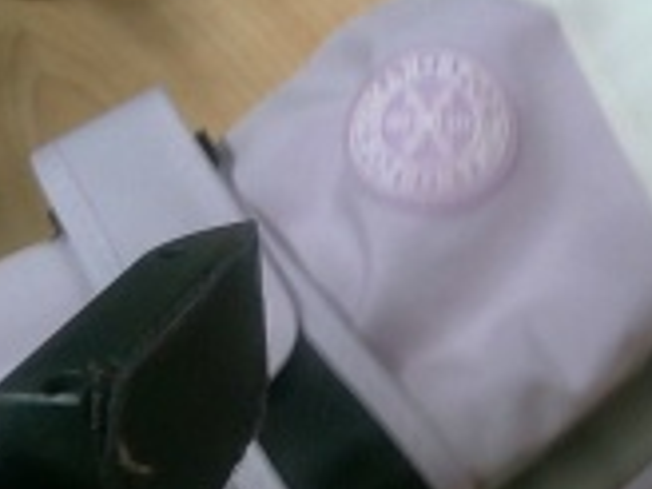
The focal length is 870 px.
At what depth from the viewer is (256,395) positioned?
3.77 inches

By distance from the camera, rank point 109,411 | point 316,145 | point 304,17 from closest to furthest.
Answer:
point 109,411
point 316,145
point 304,17

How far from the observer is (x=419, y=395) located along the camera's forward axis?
131mm

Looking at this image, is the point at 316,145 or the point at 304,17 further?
the point at 304,17

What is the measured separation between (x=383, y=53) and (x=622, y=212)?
52 mm

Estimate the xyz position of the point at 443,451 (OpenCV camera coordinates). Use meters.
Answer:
(0.017, 0.030, 0.125)

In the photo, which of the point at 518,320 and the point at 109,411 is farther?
the point at 518,320

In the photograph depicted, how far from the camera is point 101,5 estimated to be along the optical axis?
323mm

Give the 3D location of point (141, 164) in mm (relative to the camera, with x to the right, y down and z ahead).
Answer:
(-31, -14, 159)

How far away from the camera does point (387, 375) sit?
0.429 ft

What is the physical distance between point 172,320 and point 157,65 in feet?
0.753

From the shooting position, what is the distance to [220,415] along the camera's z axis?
8.7cm

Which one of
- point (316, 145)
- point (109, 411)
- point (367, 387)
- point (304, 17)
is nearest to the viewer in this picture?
point (109, 411)

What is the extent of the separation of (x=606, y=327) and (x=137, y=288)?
7.6cm

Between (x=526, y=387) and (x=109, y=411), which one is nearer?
(x=109, y=411)

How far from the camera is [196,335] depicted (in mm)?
82

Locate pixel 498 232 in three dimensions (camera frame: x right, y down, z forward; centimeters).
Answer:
(2.8, -0.2, 13.7)

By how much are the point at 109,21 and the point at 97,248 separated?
7.49 inches

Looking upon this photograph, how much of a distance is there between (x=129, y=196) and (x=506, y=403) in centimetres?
7.3

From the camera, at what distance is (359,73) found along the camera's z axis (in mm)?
158

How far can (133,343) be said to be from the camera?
0.242 ft

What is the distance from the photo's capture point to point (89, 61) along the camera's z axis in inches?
12.05
